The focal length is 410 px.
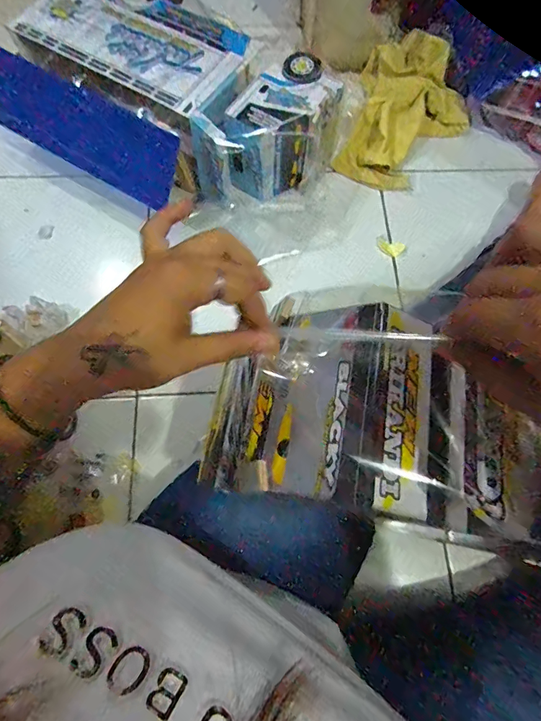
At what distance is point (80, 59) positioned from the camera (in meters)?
0.583

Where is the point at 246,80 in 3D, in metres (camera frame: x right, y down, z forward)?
(-0.035, -0.408, 0.602)

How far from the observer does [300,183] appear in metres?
0.699

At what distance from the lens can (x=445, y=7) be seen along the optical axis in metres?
0.707

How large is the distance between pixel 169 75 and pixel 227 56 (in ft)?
0.298

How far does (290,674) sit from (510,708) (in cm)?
38.8

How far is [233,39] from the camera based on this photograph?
0.620m

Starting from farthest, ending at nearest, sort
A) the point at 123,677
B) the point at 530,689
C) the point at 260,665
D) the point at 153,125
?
the point at 153,125 → the point at 530,689 → the point at 260,665 → the point at 123,677

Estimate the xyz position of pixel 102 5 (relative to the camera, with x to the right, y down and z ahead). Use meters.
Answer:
(-0.260, -0.548, 0.637)

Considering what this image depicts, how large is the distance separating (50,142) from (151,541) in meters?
0.644

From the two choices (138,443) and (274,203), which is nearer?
(138,443)

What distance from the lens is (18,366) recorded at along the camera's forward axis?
8.93 inches

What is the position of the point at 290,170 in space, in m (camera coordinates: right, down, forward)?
(0.033, -0.307, 0.666)

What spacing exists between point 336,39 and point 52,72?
1.699 feet

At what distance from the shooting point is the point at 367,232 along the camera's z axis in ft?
2.313

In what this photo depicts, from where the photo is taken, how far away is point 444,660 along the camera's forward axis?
1.547ft

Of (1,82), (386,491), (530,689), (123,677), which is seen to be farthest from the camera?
(1,82)

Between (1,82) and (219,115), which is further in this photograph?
(1,82)

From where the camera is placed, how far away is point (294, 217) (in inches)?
26.76

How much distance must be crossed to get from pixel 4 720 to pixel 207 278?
194 millimetres

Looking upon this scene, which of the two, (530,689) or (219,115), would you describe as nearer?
(530,689)

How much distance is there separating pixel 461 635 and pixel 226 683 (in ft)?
1.388

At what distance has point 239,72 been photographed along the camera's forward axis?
59.5cm
